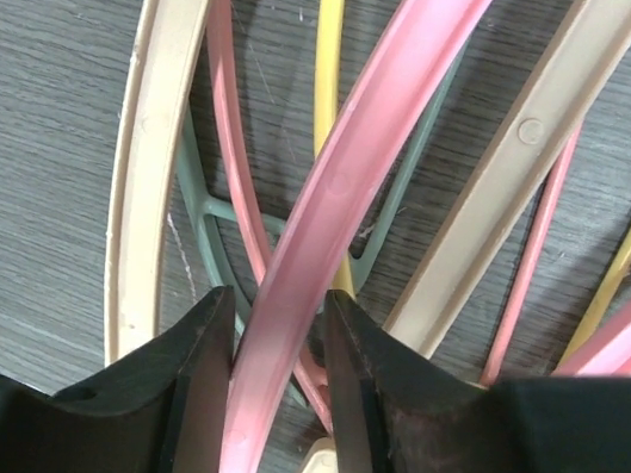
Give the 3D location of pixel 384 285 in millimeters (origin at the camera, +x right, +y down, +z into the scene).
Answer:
(23, 16, 175)

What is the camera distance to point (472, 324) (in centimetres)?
17.3

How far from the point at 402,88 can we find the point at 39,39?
0.14m

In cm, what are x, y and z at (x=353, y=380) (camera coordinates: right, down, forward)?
(0.6, 2.4, 8.5)

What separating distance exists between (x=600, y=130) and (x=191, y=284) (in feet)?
0.47

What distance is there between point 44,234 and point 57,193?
18mm

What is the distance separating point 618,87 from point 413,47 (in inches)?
3.05

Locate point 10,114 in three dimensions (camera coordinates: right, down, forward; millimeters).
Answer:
(-117, -47, 191)

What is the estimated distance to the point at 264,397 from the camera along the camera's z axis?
137mm

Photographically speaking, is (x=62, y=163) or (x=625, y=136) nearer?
(x=625, y=136)

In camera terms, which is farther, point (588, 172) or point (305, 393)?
point (305, 393)

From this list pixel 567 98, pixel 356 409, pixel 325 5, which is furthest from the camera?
pixel 325 5

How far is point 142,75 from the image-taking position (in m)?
0.13

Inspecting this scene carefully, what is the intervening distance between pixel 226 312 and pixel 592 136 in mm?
116

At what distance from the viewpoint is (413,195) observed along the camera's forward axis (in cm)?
16.7

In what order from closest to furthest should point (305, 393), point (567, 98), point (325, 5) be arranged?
point (567, 98)
point (325, 5)
point (305, 393)

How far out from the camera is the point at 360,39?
6.30 inches

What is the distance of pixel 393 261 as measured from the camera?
173 millimetres

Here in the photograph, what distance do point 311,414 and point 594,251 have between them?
0.358 ft

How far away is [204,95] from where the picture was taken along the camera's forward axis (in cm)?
17.4

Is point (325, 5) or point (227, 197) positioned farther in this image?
point (227, 197)

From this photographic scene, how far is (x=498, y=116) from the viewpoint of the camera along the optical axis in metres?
0.16

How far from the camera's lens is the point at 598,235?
0.16 meters
